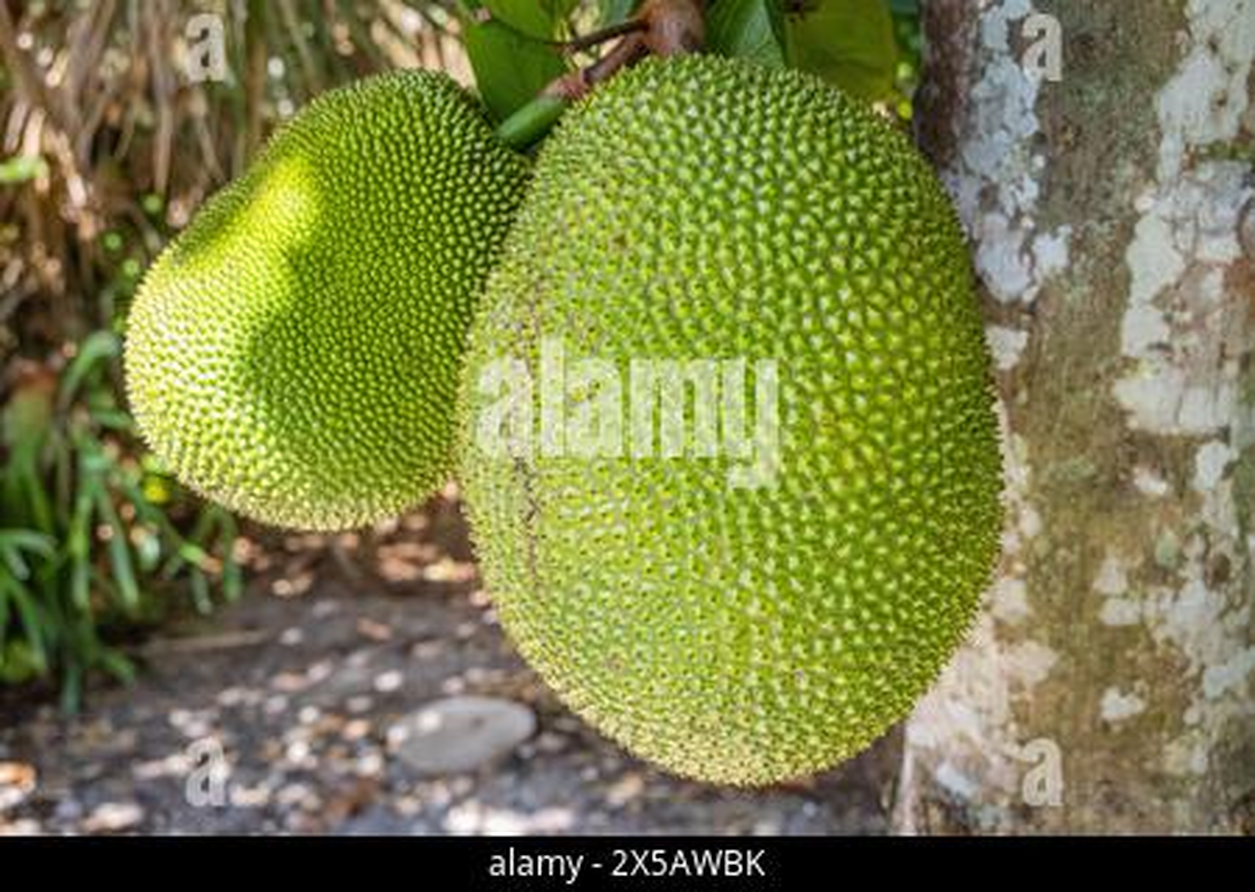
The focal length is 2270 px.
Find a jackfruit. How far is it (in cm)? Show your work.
Location: (757, 374)
Edge pixels: (706, 57), (751, 781)
Apparent size = √((751 - 706)² + (781 - 57)²) = 725 px
Real size ≈ 36.9 cm
Depth = focal length · real size / apparent size = 2270 · 36.9 / 725 = 115.5 cm
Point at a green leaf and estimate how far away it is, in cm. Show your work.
Location: (508, 65)
Edge pixels: (467, 29), (539, 90)
Apparent size = √((539 - 467)² + (90 - 29)²) = 94 px
Real size ≈ 5.7 cm
Depth = focal length · real size / apparent size = 2270 · 5.7 / 94 = 137.6 cm
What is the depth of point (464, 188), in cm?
136.3
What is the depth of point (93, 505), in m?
2.881
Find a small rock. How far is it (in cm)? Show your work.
Location: (458, 734)
Edge pixels: (389, 745), (534, 720)
Apparent size = √((534 - 389)² + (745 - 720)²) = 147 px
Real size ≈ 16.8 cm
Depth = focal length · real size / apparent size = 2270 · 16.8 / 147 = 259.4 cm
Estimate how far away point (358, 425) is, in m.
1.343
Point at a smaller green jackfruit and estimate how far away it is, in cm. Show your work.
Location: (327, 308)
Edge pixels: (221, 503), (450, 85)
Apparent size = √((450 - 221)² + (503 - 85)²) = 477 px
Real size ≈ 28.5 cm
Depth = focal length · real size / apparent size = 2270 · 28.5 / 477 = 135.6 cm
